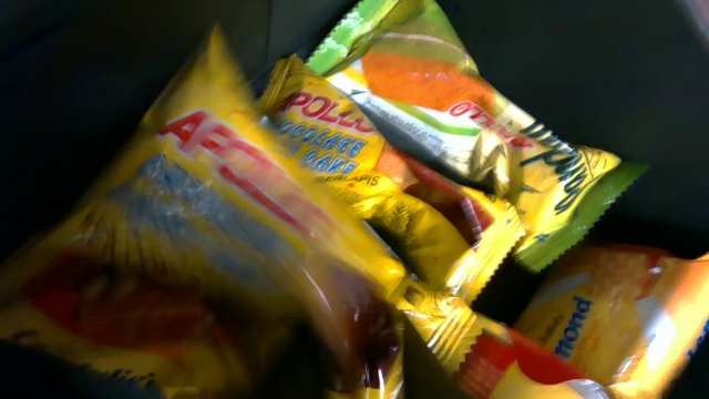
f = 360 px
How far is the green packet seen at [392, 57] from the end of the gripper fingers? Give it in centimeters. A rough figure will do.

9 cm

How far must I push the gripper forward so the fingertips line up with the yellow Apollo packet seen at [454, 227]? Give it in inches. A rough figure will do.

1 in

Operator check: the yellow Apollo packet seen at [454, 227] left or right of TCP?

right

